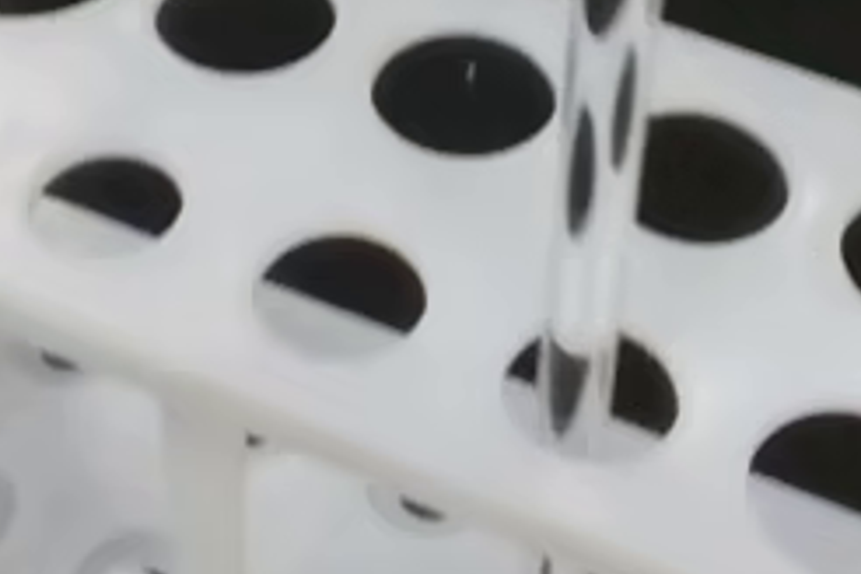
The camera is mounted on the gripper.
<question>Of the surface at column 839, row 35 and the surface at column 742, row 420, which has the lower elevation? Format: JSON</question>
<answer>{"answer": "surface at column 839, row 35"}</answer>
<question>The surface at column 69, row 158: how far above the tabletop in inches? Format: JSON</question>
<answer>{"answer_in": 3.5}</answer>
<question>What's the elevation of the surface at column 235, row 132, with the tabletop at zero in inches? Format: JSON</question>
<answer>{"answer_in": 3.4}</answer>
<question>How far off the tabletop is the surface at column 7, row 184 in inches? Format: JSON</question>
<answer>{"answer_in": 3.4}</answer>
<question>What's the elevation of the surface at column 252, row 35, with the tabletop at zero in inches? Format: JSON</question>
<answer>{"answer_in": 2.9}</answer>
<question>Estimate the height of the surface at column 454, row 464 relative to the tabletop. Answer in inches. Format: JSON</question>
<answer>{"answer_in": 3.4}</answer>
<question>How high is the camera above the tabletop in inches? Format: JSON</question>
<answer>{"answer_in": 10.7}</answer>
